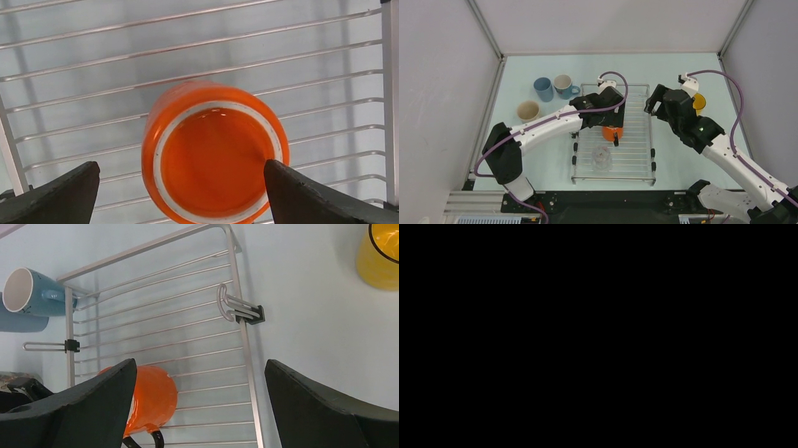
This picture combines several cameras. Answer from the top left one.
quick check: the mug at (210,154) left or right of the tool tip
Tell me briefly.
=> Should be right.
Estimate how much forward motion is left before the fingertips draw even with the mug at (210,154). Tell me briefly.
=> About 0.9 cm, forward only.
